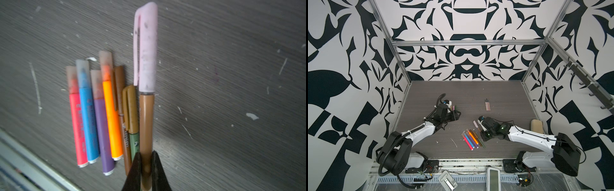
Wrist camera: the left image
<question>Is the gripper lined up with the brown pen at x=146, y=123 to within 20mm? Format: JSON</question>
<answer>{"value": false}</answer>
